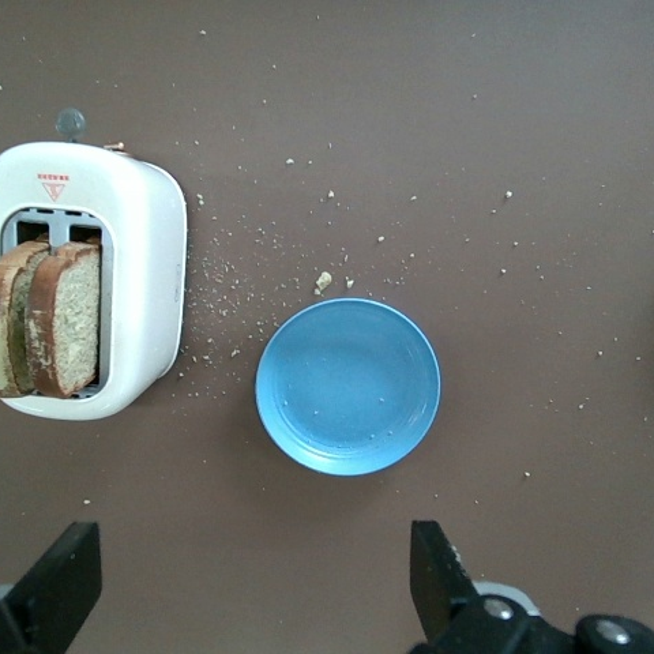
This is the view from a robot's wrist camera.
1. what is distance of the toaster @ 147,273 to the camera
A: 16.8 in
B: 8.0 in
A: 16.8 in
2. Could you work out how far sideways the hand has to go to line up with the toaster @ 147,273?
A: 4.2 in left
B: 4.2 in right
A: 4.2 in left
3. From what the wrist cam shows, up or down to be dead-on the toaster @ 147,273?
A: down
B: up
B: up
